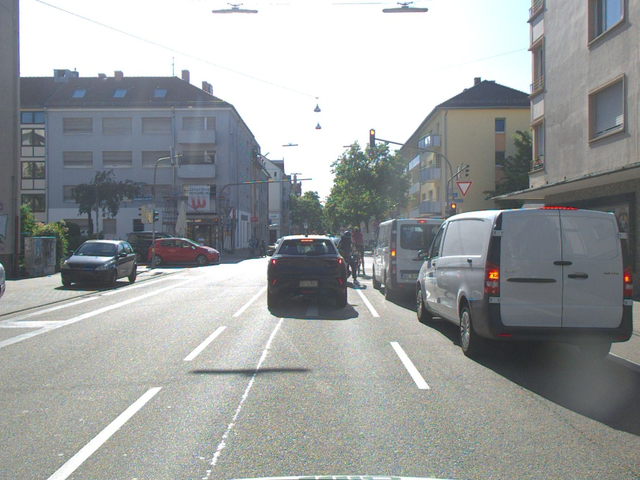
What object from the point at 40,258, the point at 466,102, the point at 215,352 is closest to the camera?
the point at 215,352

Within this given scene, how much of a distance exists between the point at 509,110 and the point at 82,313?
49384mm

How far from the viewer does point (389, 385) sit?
6.79 metres

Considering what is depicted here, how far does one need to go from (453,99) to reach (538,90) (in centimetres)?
3376

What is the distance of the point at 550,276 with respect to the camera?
771 cm

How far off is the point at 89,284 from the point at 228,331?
11.8 meters

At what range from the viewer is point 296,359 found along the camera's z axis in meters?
8.11

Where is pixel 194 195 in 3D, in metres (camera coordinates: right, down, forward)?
(-10.48, -3.59, 53.83)

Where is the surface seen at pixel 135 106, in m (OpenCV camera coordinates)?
(-16.13, -11.12, 56.17)

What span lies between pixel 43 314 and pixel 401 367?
350 inches

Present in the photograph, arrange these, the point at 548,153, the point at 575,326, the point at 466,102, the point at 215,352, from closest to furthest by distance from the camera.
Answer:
the point at 575,326 → the point at 215,352 → the point at 548,153 → the point at 466,102

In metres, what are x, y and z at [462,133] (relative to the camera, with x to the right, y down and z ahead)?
(12.35, -8.86, 56.16)

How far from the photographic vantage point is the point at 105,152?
5647 cm

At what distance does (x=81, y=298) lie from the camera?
55.8ft

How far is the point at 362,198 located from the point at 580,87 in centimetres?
4983

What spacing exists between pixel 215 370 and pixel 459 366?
9.55 ft

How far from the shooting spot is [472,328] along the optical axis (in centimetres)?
855

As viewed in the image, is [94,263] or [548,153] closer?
[94,263]

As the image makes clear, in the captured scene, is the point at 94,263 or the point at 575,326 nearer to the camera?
the point at 575,326

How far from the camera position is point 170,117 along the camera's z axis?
56.3 m

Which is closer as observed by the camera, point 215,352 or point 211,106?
point 215,352

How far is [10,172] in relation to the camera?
23.0m

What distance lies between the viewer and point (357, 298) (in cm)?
1592
